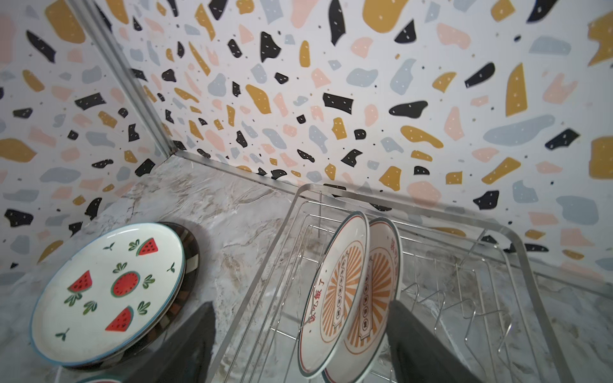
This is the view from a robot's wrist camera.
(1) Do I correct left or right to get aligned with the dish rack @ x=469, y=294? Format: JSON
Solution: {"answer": "right"}
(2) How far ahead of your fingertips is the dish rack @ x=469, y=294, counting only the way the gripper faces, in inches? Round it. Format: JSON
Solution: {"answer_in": 7}
